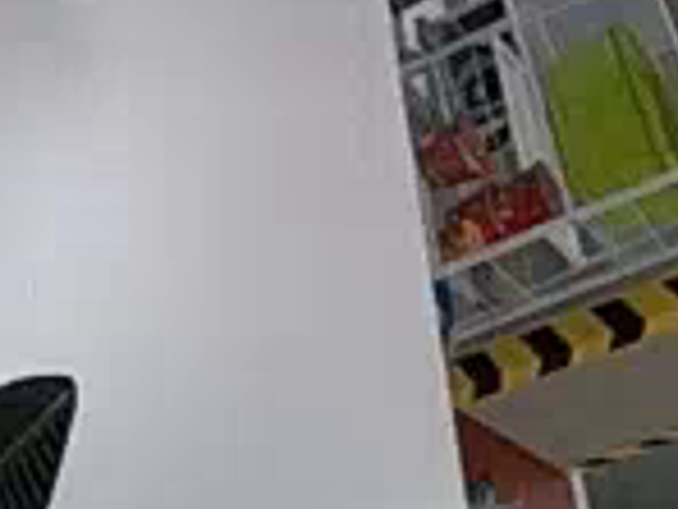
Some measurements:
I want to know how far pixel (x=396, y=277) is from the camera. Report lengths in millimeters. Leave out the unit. 591
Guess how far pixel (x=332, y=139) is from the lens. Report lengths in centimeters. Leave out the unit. 59.3
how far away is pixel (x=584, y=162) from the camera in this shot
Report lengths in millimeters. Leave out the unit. 1744
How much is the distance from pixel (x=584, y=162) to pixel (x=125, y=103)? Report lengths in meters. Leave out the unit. 1.410
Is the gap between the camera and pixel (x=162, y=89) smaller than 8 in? No
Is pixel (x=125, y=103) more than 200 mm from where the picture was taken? Yes
